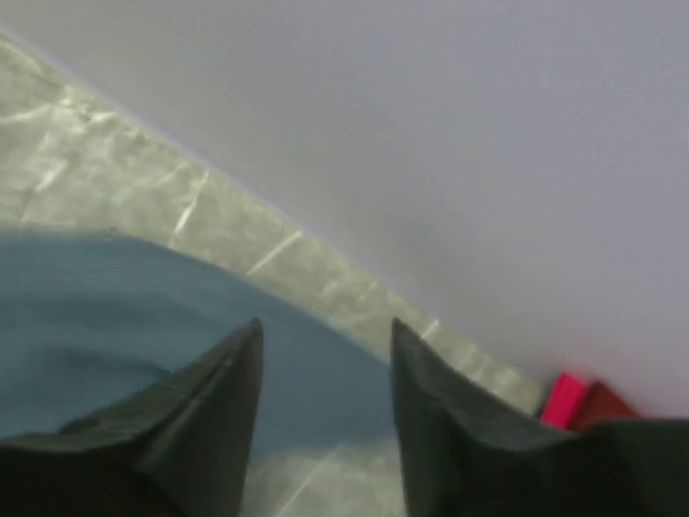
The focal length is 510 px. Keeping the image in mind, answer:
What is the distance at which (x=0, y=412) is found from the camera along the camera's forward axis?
1.071 ft

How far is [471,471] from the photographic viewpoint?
0.193ft

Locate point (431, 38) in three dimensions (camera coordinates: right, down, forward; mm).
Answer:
(42, -106, 246)

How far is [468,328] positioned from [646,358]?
0.15 m

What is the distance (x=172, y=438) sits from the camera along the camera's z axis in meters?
0.07

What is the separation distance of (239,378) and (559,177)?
0.753 feet

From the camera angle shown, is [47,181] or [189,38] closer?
[189,38]

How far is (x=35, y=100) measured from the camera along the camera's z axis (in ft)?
1.30

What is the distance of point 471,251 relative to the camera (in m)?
0.38

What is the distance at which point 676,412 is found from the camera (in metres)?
0.44

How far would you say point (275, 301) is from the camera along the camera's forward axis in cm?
42.0

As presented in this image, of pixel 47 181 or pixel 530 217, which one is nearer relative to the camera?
pixel 530 217

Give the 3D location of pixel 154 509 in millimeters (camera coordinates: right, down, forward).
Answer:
(-26, 35, 68)

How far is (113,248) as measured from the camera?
0.38 m

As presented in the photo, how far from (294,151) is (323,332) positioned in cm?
15.2

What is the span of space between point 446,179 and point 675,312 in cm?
17.5

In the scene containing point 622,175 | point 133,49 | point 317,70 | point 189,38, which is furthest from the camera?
point 133,49

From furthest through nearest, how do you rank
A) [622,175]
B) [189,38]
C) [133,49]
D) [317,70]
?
[133,49], [189,38], [317,70], [622,175]

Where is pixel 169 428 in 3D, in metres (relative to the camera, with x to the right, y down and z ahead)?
(-0.026, 0.026, 0.075)

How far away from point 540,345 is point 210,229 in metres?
0.30

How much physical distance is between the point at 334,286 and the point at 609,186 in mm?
237

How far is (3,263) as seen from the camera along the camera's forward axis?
0.35m

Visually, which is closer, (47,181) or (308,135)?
(308,135)
